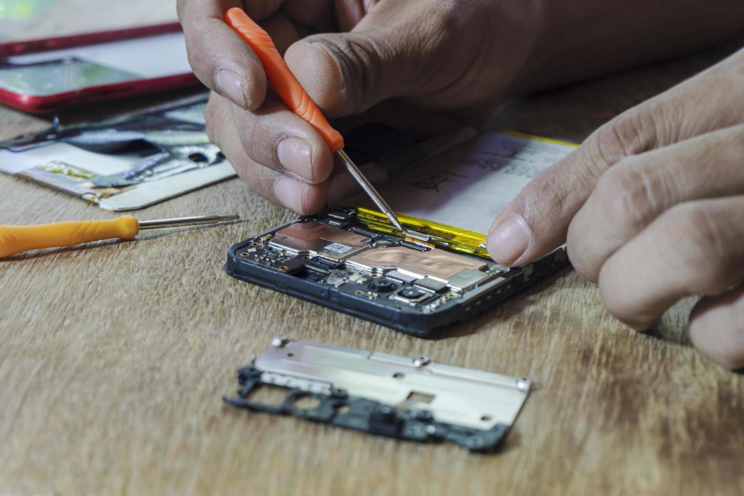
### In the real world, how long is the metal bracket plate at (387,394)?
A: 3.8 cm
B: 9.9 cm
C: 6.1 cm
C

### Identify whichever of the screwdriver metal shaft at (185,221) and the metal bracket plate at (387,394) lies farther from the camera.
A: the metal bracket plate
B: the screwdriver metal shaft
B

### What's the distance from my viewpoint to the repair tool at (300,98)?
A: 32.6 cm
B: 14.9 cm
A

